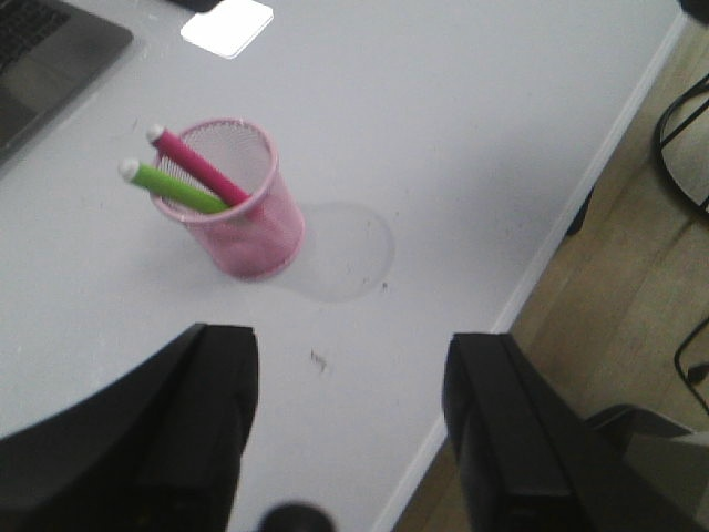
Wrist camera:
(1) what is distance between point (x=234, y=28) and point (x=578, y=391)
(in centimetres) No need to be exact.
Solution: 90 cm.
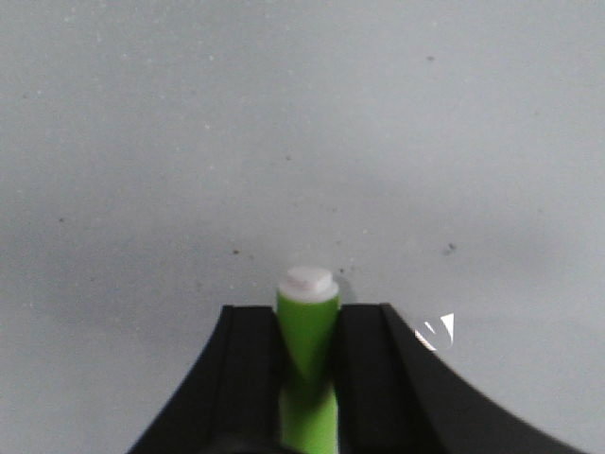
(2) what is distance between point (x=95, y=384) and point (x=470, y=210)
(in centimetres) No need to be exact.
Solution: 11 cm.
